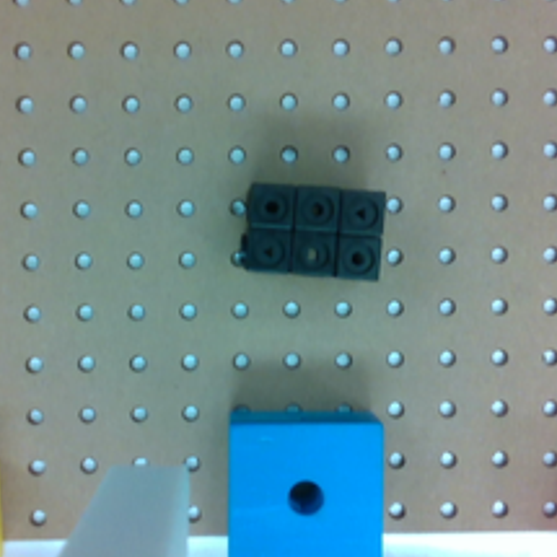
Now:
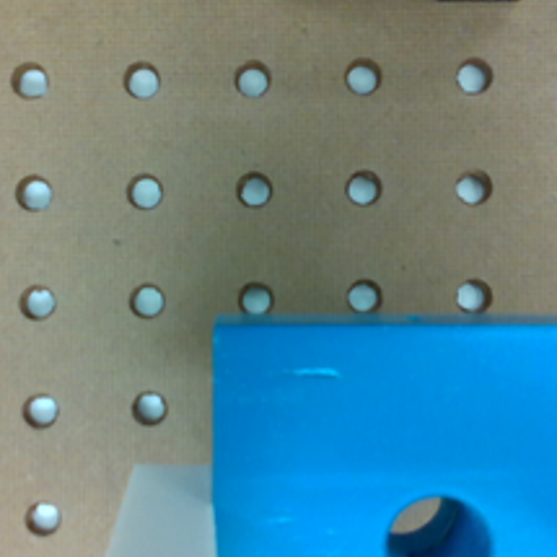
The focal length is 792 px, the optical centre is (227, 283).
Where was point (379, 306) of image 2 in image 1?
[300, 412]
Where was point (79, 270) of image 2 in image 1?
[158, 399]
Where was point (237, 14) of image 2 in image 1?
[232, 281]
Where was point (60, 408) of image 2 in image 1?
[149, 463]
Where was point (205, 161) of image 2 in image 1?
[218, 348]
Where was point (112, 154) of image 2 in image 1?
[174, 345]
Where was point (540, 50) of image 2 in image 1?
[374, 297]
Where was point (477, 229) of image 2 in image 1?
[346, 379]
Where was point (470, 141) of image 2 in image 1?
[342, 339]
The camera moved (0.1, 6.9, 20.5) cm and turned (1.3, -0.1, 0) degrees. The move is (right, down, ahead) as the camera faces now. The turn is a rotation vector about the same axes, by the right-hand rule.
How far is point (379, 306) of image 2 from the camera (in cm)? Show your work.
In image 1: (300, 412)
Lens distortion: small
Corrected for the turn = (300, 412) rotated by (-1.3, 0.1, 0) degrees = (302, 431)
Parallax in y = 431 - 306 = 125 px
Pixels from centre = 431 - 283 = 148 px
Depth = (focal length * move down - pixels from centre * move ahead) / parallax = (792 * 6.9 - 148 * 20.5) / 125 = (5464.8 - 3034) / 125 = 2430.8 / 125 = 19.4 cm
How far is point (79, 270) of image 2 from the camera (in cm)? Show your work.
In image 1: (158, 399)
Lens distortion: small
Corrected for the turn = (158, 399) rotated by (-1.3, 0.1, 0) degrees = (159, 417)
Parallax in y = 417 - 270 = 147 px
Pixels from centre = 417 - 283 = 134 px
Depth = (focal length * move down - pixels from centre * move ahead) / parallax = (792 * 6.9 - 134 * 20.5) / 147 = (5464.8 - 2747) / 147 = 2717.8 / 147 = 18.5 cm
